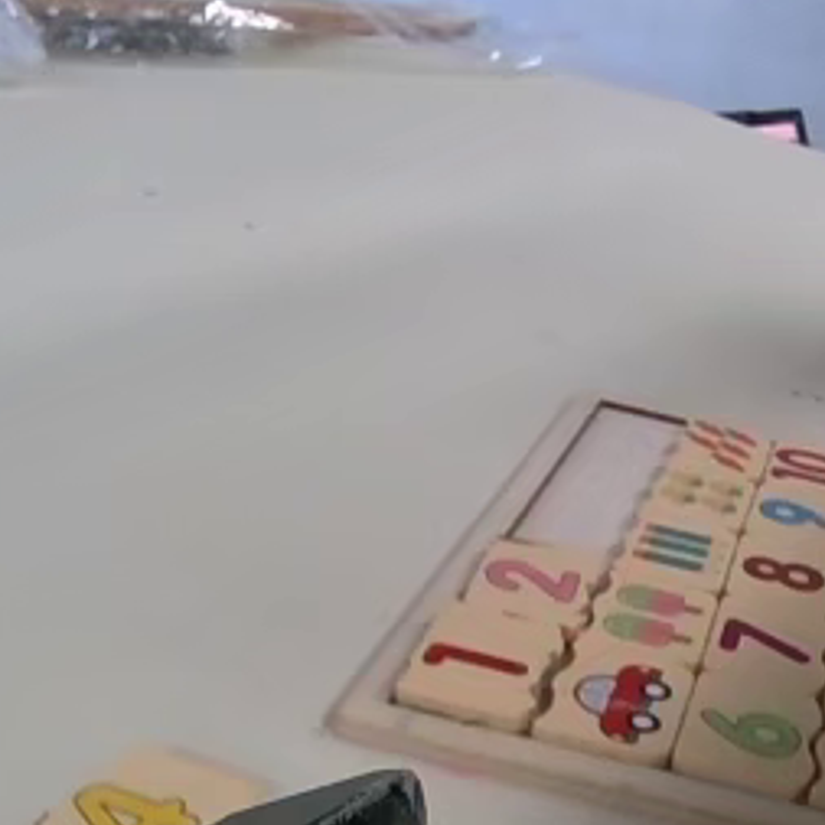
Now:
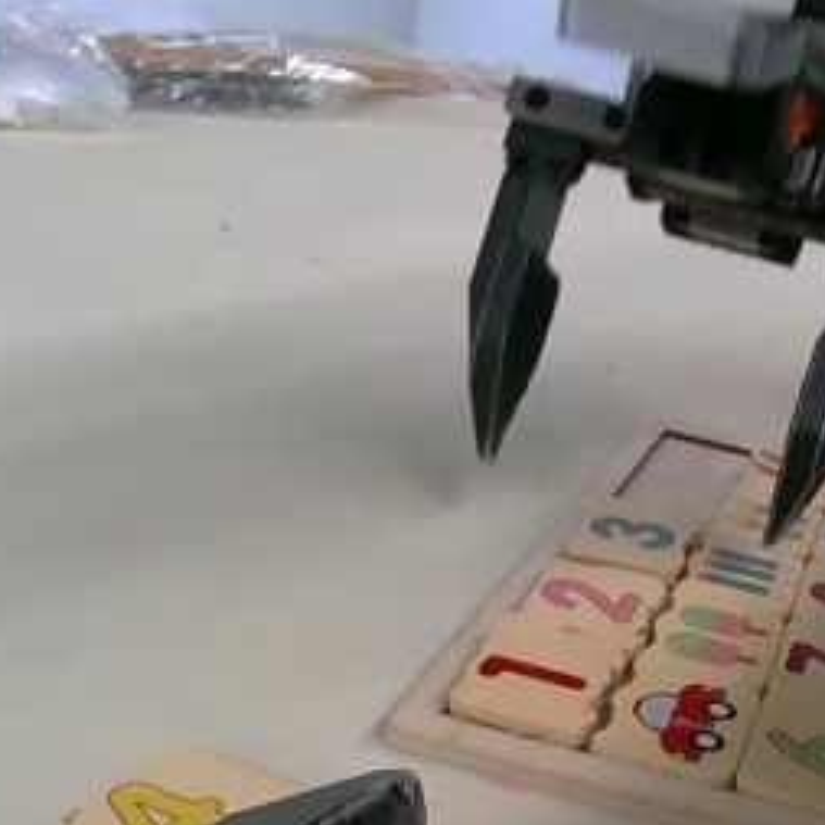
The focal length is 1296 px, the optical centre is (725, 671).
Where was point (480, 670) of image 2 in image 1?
[424, 658]
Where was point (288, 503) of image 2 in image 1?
[230, 491]
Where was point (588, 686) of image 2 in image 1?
[529, 671]
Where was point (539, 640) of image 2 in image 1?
[481, 626]
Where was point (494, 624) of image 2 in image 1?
[436, 610]
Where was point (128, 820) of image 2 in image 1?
[95, 822]
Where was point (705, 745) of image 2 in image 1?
[642, 726]
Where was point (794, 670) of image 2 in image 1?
[727, 647]
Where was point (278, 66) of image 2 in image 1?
[198, 12]
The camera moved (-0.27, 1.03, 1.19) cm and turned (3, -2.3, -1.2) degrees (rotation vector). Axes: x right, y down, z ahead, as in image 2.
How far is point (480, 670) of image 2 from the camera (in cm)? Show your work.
Same point in image 1: (424, 658)
Lens distortion: small
Corrected for the turn = (424, 658) rotated by (-3, 2.3, 1.2) degrees = (478, 720)
Disparity in y = 720 - 670 = 50 px
Pixels from centre = 720 - 671 = 49 px
Depth = (focal length * move down - pixels from centre * move ahead) / disparity = (1296 * 1.03 - 49 * 1.19) / 50 = (1334.88 - 58.31) / 50 = 1276.57 / 50 = 25.5 cm
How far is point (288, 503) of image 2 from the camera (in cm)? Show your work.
Same point in image 1: (230, 491)
Lens distortion: small
Corrected for the turn = (230, 491) rotated by (-3, 2.3, 1.2) degrees = (295, 552)
Disparity in y = 552 - 503 = 49 px
Pixels from centre = 552 - 671 = -119 px
Depth = (focal length * move down - pixels from centre * move ahead) / disparity = (1296 * 1.03 - (-119) * 1.19) / 49 = (1334.88 - (-141.61)) / 49 = 1476.49 / 49 = 30.1 cm
